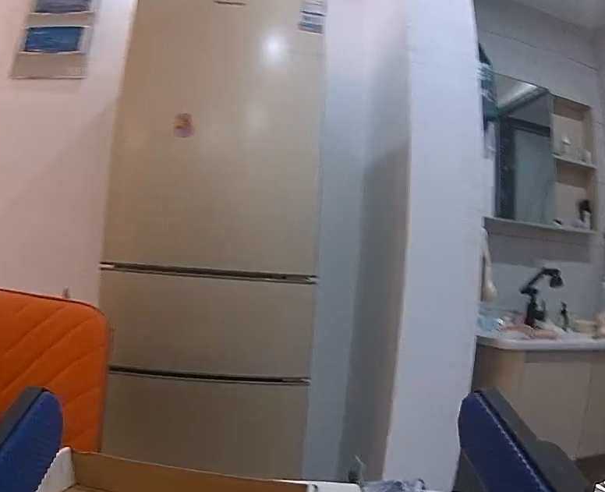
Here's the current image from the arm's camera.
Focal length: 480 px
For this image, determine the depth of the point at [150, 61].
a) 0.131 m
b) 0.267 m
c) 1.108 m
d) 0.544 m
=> c
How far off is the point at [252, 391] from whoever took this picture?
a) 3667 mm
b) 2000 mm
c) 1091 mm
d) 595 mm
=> c
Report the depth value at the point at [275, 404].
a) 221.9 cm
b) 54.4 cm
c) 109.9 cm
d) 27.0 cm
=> c
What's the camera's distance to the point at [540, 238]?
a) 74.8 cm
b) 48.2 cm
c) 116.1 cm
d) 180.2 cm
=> d
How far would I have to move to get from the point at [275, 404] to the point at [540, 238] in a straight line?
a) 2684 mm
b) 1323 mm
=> b
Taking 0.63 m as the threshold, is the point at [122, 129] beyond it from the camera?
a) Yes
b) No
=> a
